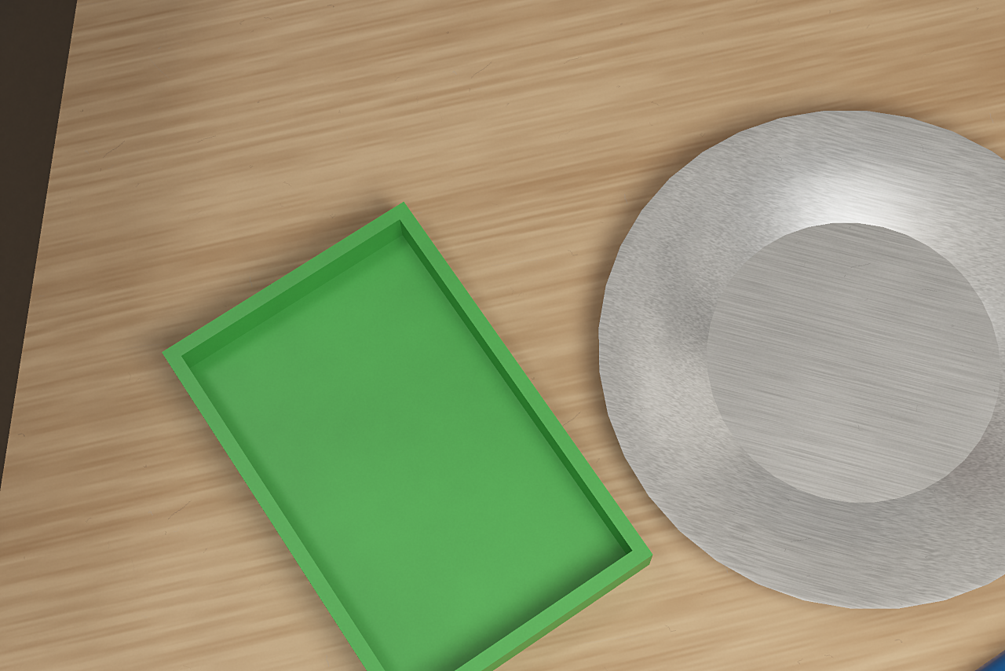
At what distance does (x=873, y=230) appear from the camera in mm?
770

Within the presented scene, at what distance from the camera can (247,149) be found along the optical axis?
0.789 meters

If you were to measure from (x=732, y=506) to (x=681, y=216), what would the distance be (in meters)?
0.123

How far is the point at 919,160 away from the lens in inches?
30.27

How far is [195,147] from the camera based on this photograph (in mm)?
789

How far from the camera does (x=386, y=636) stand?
28.42 inches

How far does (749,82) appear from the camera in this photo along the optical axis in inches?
31.34

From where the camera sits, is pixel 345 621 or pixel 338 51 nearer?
pixel 345 621

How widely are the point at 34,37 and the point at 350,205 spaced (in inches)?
5.73

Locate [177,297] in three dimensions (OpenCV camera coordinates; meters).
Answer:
(-0.136, -0.016, 0.769)

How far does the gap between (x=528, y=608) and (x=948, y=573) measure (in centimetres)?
16.4

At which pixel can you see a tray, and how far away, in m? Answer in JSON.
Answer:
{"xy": [407, 456], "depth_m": 0.744}

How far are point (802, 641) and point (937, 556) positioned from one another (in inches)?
2.44

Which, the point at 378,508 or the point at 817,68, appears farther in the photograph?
the point at 817,68

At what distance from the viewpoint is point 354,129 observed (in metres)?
0.791

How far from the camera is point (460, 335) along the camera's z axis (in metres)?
0.759

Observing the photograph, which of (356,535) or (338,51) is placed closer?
(356,535)

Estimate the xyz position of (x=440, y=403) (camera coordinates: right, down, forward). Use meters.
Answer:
(-0.025, 0.028, 0.750)
